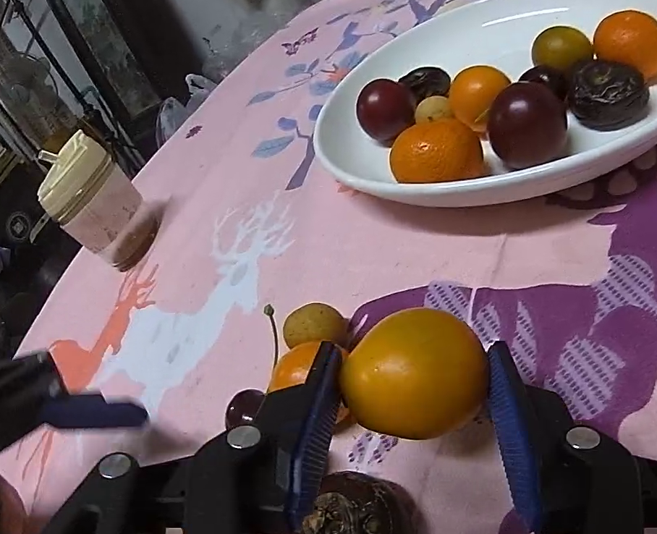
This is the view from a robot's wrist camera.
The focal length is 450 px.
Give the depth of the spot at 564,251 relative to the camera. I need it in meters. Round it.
Approximately 0.16 m.
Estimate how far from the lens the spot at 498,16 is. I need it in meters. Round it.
Approximately 0.30 m.
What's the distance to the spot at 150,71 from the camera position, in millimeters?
Approximately 1483 mm.
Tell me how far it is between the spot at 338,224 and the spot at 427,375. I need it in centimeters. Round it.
Approximately 16 cm.
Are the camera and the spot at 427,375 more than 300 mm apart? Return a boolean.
False
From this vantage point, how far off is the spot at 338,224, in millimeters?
Approximately 255 mm.
